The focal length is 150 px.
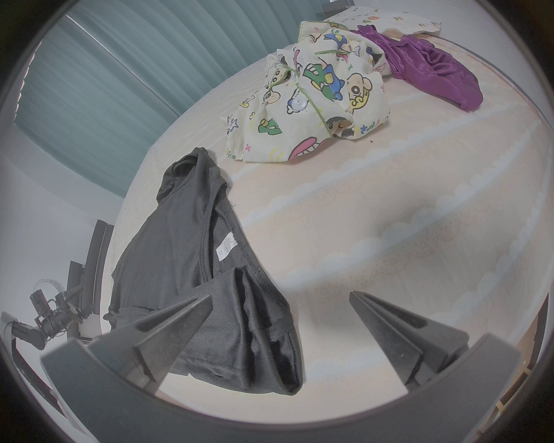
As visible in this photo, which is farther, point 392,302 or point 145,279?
point 145,279

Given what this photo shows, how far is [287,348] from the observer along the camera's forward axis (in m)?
0.09

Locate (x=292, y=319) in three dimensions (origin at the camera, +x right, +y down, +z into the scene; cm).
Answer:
(1.3, 7.7, 10.5)

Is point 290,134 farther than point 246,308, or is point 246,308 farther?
point 290,134

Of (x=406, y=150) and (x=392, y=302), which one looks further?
(x=406, y=150)

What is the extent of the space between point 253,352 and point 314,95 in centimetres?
23.5

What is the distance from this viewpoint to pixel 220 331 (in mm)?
111

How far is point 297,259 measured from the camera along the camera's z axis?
12.7cm

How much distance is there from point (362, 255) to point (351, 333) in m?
0.06

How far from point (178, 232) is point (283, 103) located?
0.711 feet

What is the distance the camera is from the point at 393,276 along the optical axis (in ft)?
0.29

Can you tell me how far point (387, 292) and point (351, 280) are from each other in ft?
0.10

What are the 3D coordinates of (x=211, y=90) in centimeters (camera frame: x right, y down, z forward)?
(-42.5, -84.6, 72.6)

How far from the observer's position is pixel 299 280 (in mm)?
120

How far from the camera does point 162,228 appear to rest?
0.23 m

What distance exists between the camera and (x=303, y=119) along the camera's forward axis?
0.408 ft

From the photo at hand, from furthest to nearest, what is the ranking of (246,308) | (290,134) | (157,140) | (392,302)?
(157,140), (290,134), (246,308), (392,302)

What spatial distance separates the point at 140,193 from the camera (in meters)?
0.47

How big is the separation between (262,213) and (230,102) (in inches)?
17.33

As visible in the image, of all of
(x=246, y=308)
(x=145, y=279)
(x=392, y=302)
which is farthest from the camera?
(x=145, y=279)

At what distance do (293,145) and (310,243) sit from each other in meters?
0.10

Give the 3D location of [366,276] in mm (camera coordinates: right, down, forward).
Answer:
(68, 41, 99)

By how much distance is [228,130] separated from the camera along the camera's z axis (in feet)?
0.67
